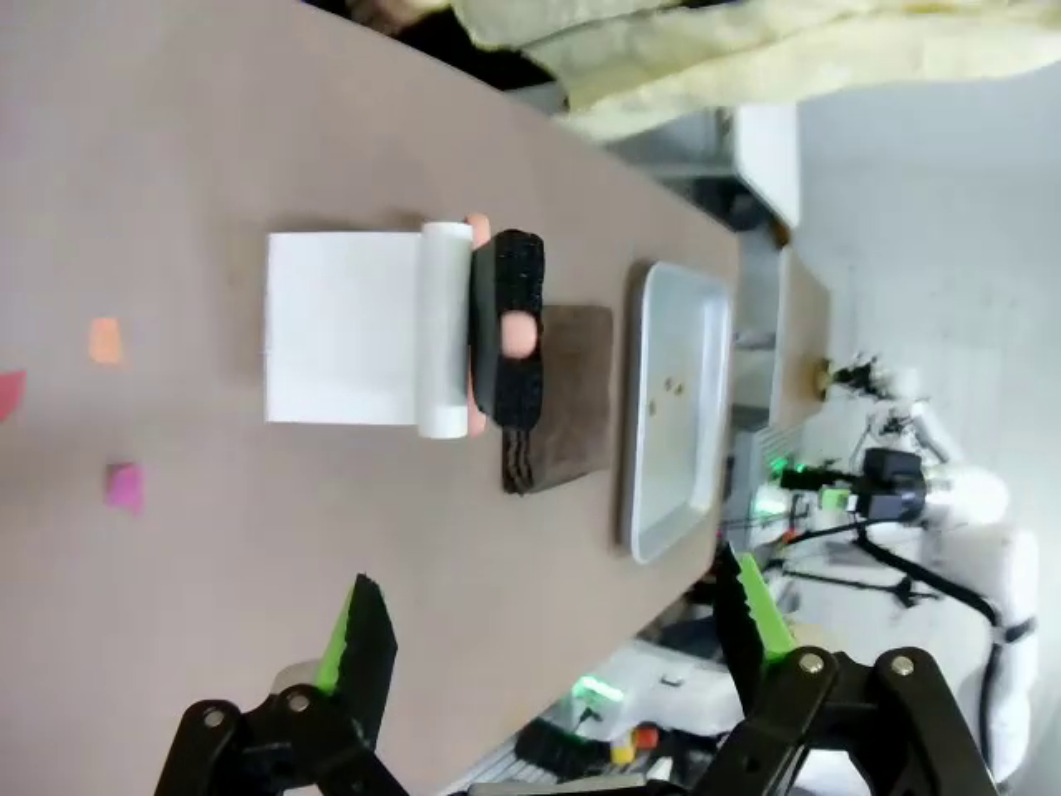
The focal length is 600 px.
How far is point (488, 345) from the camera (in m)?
0.256
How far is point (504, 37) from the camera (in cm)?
49.1
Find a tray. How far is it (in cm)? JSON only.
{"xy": [683, 307], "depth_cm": 79.0}
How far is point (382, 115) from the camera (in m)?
0.336
